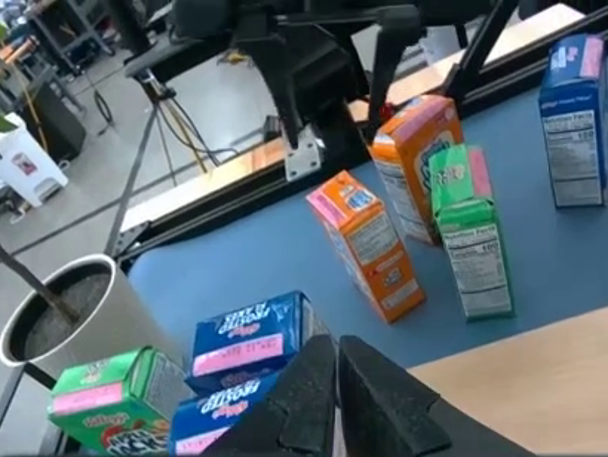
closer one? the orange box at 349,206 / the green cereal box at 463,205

green cereal box

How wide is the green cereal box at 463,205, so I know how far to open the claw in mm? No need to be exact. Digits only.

37

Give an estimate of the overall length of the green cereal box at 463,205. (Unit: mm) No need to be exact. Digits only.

135

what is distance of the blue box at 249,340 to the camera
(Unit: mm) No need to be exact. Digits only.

257

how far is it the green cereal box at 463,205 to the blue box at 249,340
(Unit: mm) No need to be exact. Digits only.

169

